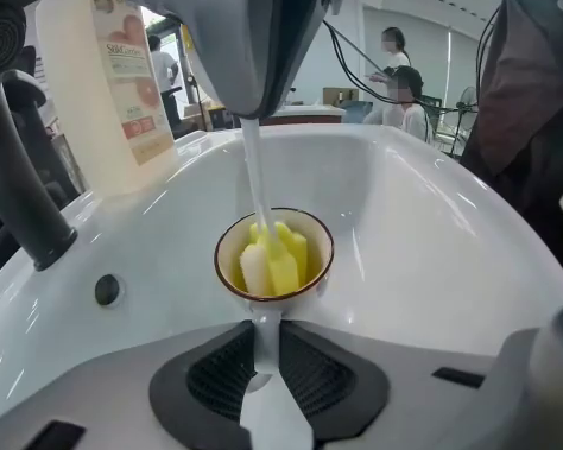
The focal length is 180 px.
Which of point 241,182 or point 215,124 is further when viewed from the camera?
point 215,124

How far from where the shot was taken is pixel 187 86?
2.896 metres

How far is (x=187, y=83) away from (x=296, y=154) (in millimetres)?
4309

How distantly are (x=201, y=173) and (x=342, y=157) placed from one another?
0.688ft

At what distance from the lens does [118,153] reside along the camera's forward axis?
0.115 meters

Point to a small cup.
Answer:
(274, 257)

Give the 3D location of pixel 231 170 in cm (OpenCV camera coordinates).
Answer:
(-7.4, -8.3, 25.6)

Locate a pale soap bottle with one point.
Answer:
[103, 86]

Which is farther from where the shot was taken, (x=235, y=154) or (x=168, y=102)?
(x=168, y=102)

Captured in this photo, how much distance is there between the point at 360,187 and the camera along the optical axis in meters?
0.261

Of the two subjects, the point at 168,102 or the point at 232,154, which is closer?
the point at 232,154

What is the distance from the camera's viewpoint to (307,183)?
291mm

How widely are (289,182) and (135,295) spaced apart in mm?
257

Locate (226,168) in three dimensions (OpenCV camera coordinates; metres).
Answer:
(-0.080, -0.084, 0.249)

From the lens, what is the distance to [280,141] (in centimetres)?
27.7

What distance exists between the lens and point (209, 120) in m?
3.006

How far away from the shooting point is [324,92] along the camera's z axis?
285.5 cm

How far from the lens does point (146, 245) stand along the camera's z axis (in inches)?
4.87

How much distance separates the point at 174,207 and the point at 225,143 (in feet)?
0.506
